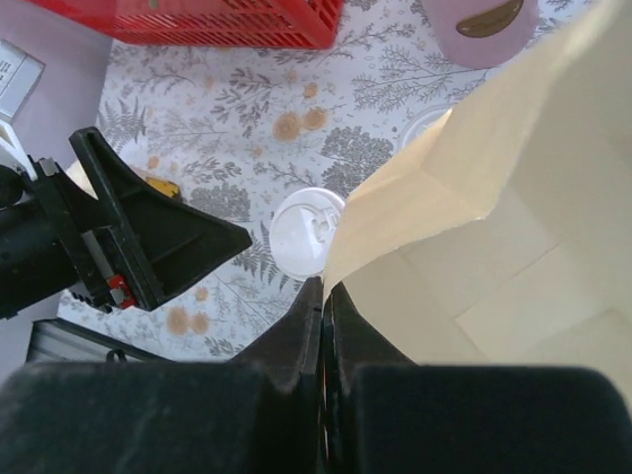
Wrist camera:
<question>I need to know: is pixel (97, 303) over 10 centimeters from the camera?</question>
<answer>yes</answer>
